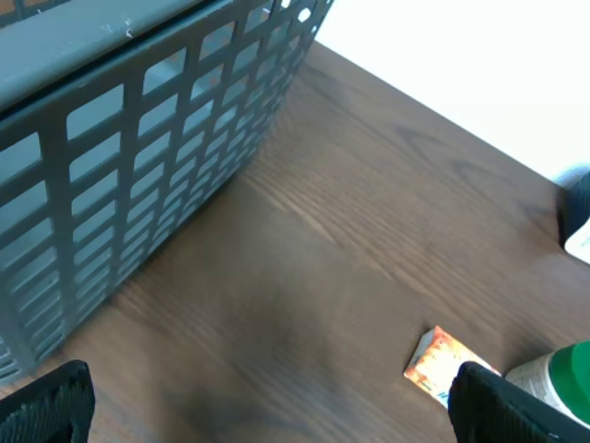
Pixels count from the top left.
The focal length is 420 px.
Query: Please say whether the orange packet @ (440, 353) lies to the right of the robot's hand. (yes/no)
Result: yes
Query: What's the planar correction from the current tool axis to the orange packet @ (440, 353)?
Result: 14.9 cm to the right, then 18.2 cm down
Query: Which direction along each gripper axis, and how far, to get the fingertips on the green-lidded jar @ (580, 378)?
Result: 24.4 cm to the right, then 17.3 cm down, then 17.5 cm forward
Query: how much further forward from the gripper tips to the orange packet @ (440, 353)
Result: about 21.3 cm
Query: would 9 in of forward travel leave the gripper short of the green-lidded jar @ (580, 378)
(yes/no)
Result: no
